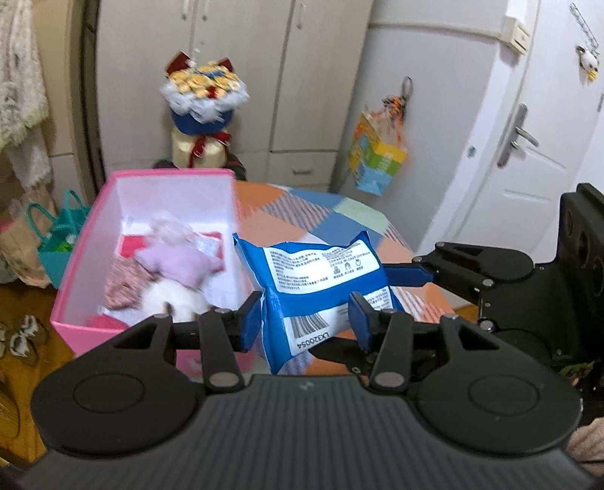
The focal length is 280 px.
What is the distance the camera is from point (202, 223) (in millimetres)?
479

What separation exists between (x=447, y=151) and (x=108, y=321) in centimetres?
88.6

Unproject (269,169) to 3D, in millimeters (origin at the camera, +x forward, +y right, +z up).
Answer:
(1244, -161, 286)

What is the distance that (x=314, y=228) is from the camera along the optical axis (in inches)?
21.63

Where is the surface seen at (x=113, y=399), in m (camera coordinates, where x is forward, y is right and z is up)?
(0.044, -0.043, -0.038)

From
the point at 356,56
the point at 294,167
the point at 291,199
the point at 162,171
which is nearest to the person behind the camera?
the point at 162,171

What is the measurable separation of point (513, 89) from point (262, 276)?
879 millimetres

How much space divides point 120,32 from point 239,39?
0.44m

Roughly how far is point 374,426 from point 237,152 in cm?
118.0

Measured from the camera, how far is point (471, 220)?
0.87m

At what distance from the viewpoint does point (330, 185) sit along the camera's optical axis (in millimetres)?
1487

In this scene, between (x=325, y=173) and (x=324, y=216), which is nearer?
(x=324, y=216)

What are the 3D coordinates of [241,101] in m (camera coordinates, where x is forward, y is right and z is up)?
(0.769, -0.191, 0.393)

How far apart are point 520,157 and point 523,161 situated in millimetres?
32

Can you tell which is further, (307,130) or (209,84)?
(307,130)

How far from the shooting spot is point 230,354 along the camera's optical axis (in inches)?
2.82

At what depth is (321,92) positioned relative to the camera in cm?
109.4

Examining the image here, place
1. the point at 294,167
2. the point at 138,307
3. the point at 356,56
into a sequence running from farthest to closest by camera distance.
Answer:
1. the point at 294,167
2. the point at 356,56
3. the point at 138,307

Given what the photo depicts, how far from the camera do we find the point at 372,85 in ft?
3.46

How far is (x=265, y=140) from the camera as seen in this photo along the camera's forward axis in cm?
114.6

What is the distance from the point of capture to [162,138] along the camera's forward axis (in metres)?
0.94

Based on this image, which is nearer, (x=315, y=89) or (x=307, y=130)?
(x=315, y=89)

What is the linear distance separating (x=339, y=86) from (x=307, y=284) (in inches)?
45.99
